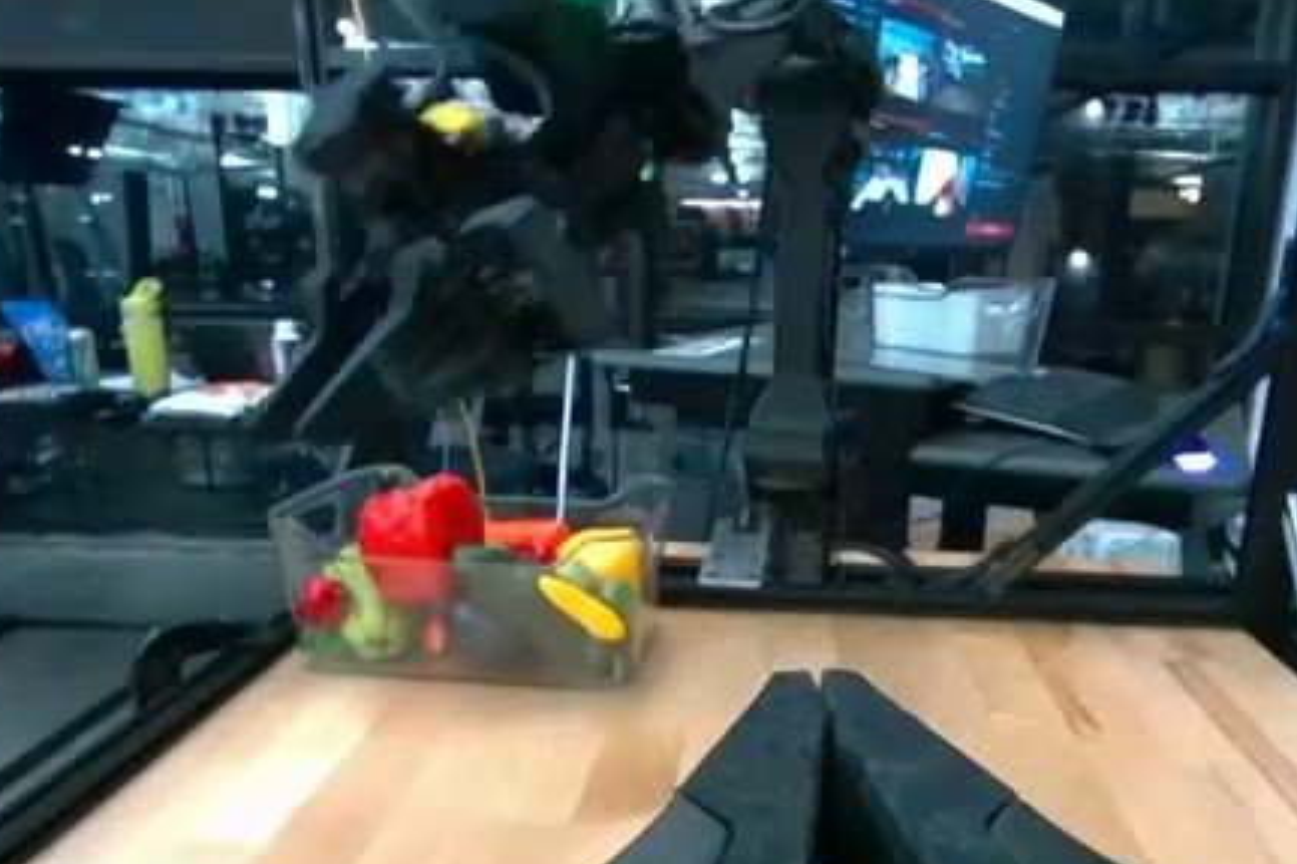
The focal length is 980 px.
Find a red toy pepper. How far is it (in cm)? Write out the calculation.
Position in the image: (419, 519)
Edge pixels: (365, 562), (482, 523)
Apparent size = sqrt((482 - 365)**2 + (562 - 523)**2) = 123 px
Physical size ~ 7.9 cm
Distance = focal length * physical size / apparent size = 980 * 7.9 / 123 = 62.9 cm
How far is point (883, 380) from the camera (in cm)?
110.3
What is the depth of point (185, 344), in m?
2.240
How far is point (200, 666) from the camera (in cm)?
60.9
